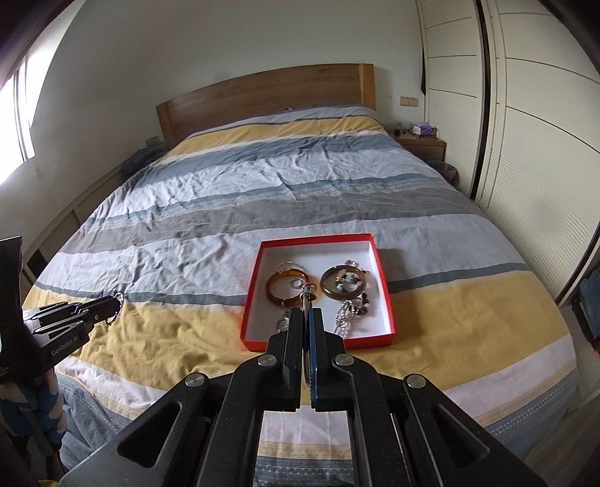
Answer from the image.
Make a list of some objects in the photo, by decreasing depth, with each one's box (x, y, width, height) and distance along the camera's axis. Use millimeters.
1. wooden headboard: [156, 64, 220, 84], 1466 mm
2. wooden nightstand: [388, 132, 58, 29], 1436 mm
3. trash bin: [425, 160, 33, 24], 1365 mm
4. red box: [240, 233, 155, 119], 436 mm
5. brown bangle: [265, 268, 44, 40], 356 mm
6. brown bangle: [320, 264, 46, 37], 352 mm

